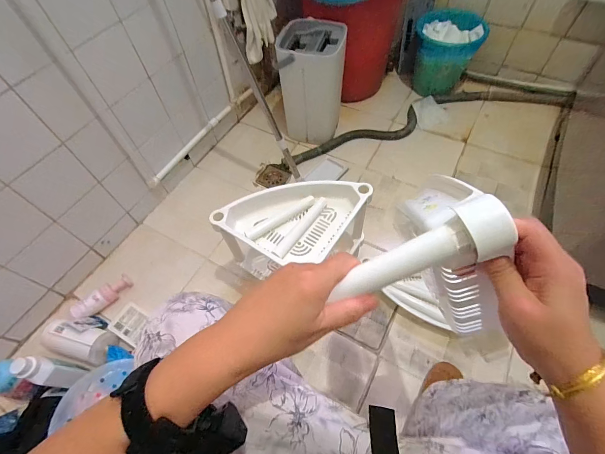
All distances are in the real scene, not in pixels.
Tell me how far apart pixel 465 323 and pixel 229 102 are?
121.8cm

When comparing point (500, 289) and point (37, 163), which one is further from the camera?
point (37, 163)

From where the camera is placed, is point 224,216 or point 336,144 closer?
point 224,216

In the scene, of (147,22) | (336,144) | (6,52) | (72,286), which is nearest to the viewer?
(6,52)

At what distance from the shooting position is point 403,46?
4.879 feet

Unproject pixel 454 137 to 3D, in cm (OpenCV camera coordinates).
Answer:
(64.8, -38.3, 131.5)

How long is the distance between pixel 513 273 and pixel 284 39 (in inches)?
42.95

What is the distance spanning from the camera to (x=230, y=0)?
1110 millimetres

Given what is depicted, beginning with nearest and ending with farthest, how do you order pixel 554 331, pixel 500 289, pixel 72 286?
pixel 554 331
pixel 500 289
pixel 72 286

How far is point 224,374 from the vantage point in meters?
0.23

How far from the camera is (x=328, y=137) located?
51.12 inches

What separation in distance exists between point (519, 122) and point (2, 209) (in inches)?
72.07

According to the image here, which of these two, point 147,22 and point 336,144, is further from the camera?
point 336,144

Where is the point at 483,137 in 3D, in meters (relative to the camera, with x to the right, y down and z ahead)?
(0.767, -0.380, 1.311)

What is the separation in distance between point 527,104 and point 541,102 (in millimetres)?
62

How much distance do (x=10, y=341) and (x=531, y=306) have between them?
1.26 metres

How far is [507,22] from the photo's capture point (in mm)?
1338

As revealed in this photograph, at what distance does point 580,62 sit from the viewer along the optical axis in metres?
1.31

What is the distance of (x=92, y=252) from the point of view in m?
1.01

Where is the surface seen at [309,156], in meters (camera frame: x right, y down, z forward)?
(0.030, -0.291, 1.276)

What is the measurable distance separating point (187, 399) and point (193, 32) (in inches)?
44.02

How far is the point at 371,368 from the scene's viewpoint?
821 mm

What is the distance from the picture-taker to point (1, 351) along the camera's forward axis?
89.4 cm
